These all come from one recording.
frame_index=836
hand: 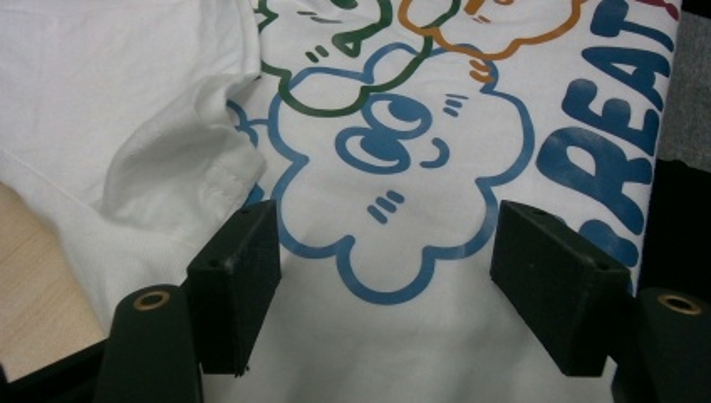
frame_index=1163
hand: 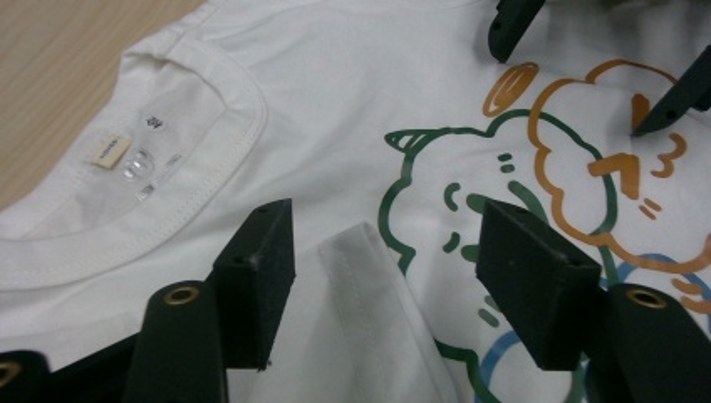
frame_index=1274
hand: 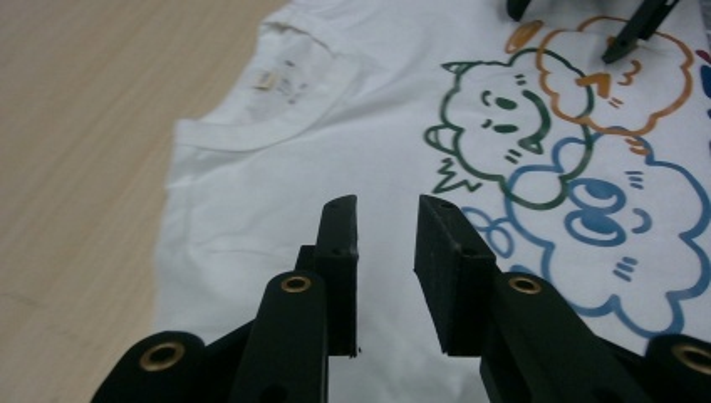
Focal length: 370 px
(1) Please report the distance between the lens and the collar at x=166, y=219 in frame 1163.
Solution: 14.1 cm
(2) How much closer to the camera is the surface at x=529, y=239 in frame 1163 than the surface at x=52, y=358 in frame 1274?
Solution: 8.9 cm
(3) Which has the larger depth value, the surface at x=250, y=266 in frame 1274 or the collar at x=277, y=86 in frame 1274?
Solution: the collar at x=277, y=86 in frame 1274
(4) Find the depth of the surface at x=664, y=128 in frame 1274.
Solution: 19.8 cm
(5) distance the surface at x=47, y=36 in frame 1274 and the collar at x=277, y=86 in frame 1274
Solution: 21.7 cm
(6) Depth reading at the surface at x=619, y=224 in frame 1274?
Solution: 17.4 cm
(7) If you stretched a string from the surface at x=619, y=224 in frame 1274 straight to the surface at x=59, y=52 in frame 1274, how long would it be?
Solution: 39.9 cm
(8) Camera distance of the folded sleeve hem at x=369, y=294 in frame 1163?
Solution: 12.4 cm
